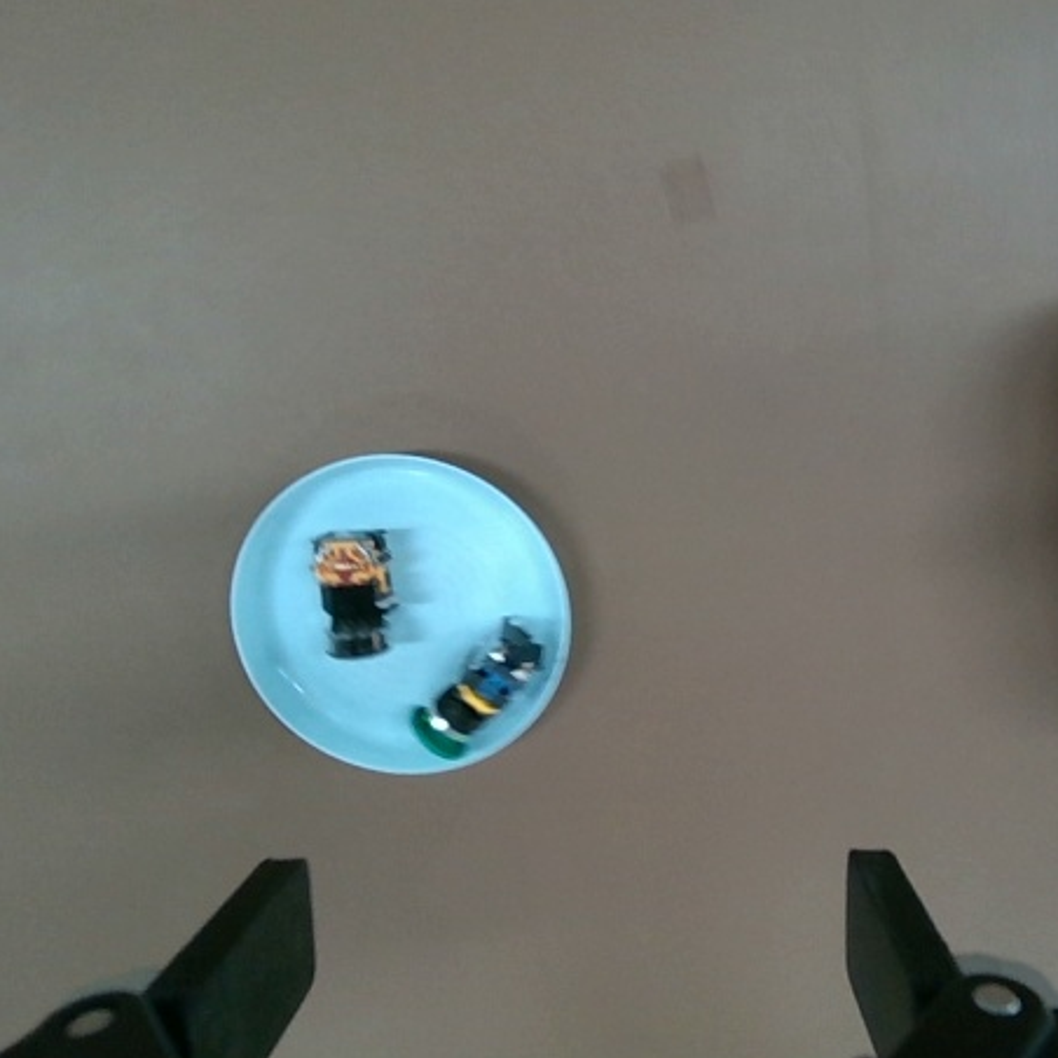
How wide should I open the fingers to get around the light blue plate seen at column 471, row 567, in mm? 188 millimetres
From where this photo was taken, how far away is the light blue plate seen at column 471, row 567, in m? 0.51 metres
